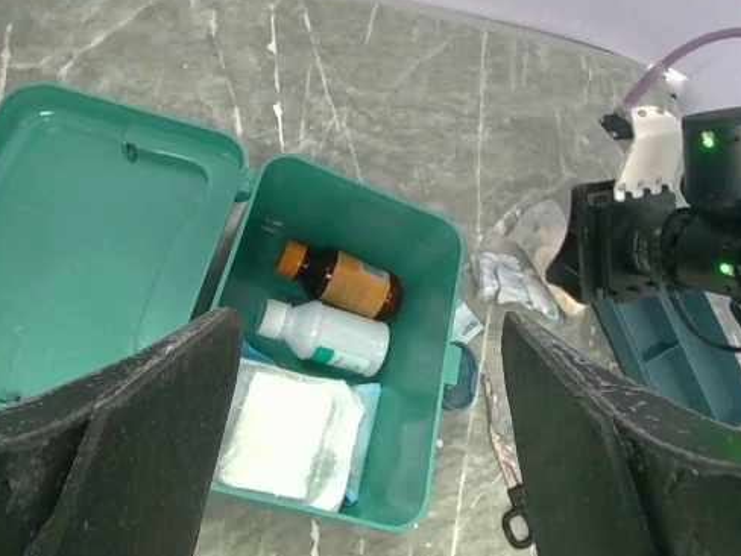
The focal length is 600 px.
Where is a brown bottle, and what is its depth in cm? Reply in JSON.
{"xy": [339, 280], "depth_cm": 47.2}
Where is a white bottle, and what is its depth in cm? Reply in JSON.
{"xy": [336, 338], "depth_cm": 45.2}
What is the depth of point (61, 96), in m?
0.388
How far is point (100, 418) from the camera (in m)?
0.080
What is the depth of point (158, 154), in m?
0.393
